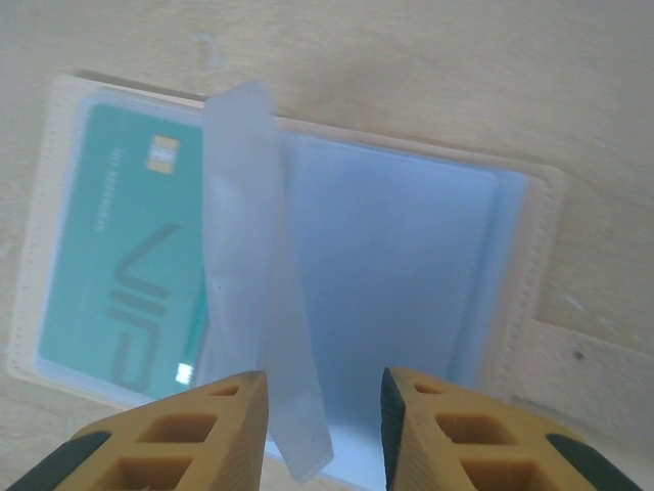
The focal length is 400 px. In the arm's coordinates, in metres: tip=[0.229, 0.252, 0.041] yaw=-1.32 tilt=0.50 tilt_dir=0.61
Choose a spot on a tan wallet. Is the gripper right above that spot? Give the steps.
Tan wallet: pixel (544, 235)
Spot straight below the gripper: (343, 359)
Gap right in the picture ≈ 0.054 m
Gap up in the picture ≈ 0.037 m
Picture right, in the arm's axes = (cos(yaw), sin(yaw)) = (cos(-1.32), sin(-1.32)) = (0.248, -0.969)
Picture up, in the arm's axes = (-sin(yaw), cos(yaw)) = (0.969, 0.248)
Move = gap right × picture right + gap up × picture up = 0.054 × (0.248, -0.969) + 0.037 × (0.969, 0.248) = (0.049, -0.043) m
New position = tip + move = (0.229, 0.252) + (0.049, -0.043) = (0.278, 0.209) m
Length of the move = √(0.049² + (-0.043)²) = 0.065 m
Lined up (within 0.02 m)? 0.065 ≥ 0.02, so no
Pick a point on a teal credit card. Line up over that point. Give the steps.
Teal credit card: pixel (106, 256)
Spot straight below the gripper: (343, 359)
Gap right in the picture ≈ -0.079 m
Gap up in the picture ≈ 0.030 m
Picture right, in the arm's axes = (cos(yaw), sin(yaw)) = (cos(-1.32), sin(-1.32)) = (0.248, -0.969)
Picture up, in the arm's axes = (-sin(yaw), cos(yaw)) = (0.969, 0.248)
Move = gap right × picture right + gap up × picture up = -0.079 × (0.248, -0.969) + 0.030 × (0.969, 0.248) = (0.009, 0.084) m
New position = tip + move = (0.229, 0.252) + (0.009, 0.084) = (0.238, 0.336) m
Length of the move = √(0.009² + 0.084²) = 0.084 m
Lined up already (within 0.02 m)? 0.084 ≥ 0.02, so no
